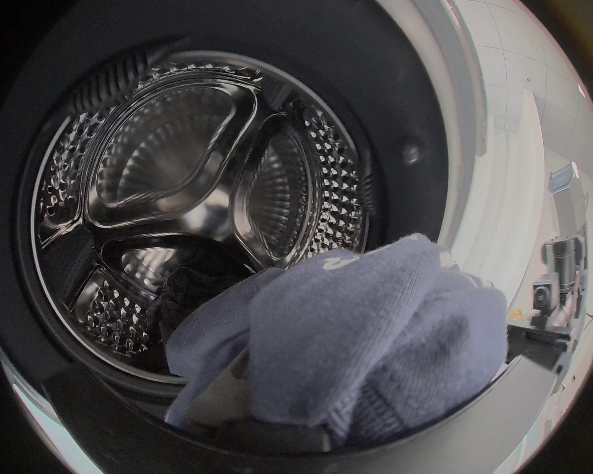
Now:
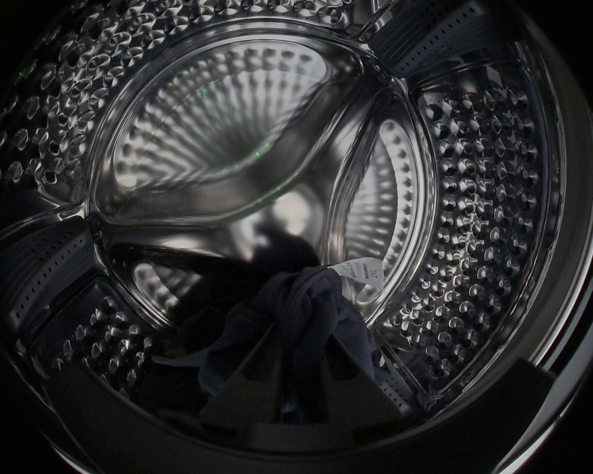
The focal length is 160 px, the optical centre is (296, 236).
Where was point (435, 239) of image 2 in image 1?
[322, 208]
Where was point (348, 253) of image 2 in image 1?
[253, 223]
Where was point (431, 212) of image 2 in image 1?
[317, 191]
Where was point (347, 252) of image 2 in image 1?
[252, 223]
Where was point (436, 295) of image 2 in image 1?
[324, 246]
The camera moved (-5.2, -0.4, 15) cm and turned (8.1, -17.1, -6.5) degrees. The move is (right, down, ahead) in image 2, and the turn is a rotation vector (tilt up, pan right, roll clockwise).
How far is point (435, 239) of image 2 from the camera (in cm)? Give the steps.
Same point in image 1: (322, 208)
Lens distortion: too large to triangulate
Depth by eye ~ 21.8 cm
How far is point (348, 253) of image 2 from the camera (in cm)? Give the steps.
Same point in image 1: (253, 223)
Lens distortion: small
With the camera's turn undone = (253, 223) rotated by (-8.1, 17.1, 6.5) degrees = (302, 244)
Disparity in x = 302 - 348 = -46 px
Pixels from centre = 302 - 296 = 6 px
Depth = (focal length * move right - pixels from centre * move ahead) / disparity = (160 * (-5.2) - 6 * 15) / (-46) = (-832 - 90) / (-46) = -922 / (-46) = 20.0 cm
